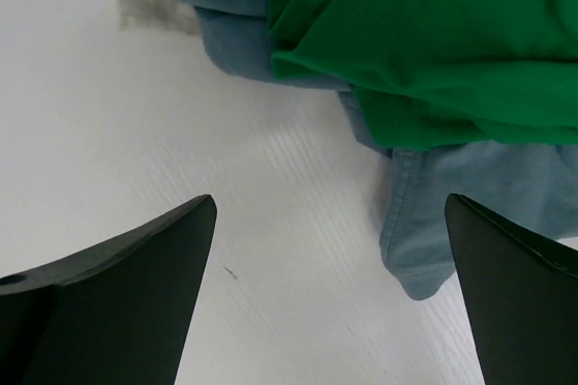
Along the gripper's forward direction, how far do the fingertips have left to the green t-shirt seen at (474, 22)? Reply in plain English.
Looks like 3.2 inches.
Determine the left-right offset of the green t-shirt from the fingertips. Reply in plain English.
Looks like 2.6 inches to the right.
